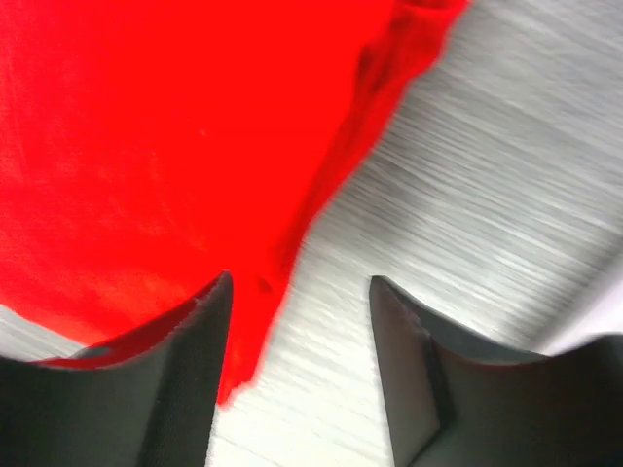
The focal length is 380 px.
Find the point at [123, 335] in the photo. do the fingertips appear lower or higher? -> higher
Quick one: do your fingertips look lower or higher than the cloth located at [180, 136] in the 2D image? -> lower
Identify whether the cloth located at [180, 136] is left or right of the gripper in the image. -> left
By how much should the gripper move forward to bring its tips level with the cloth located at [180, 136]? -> 4.7 cm
